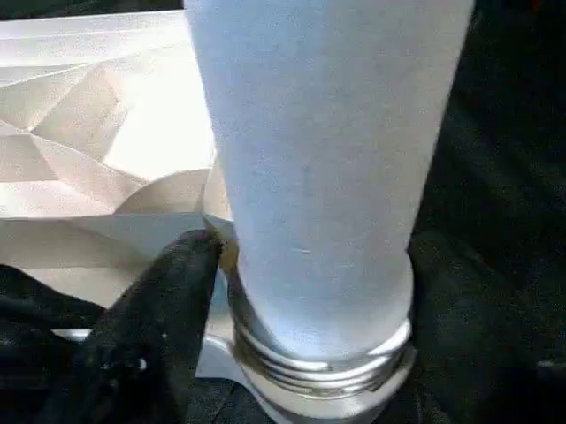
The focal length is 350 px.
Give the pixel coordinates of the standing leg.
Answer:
(319,177)

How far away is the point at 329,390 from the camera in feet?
0.290

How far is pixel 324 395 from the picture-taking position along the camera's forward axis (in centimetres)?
8.9

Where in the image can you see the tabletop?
[96, 115]
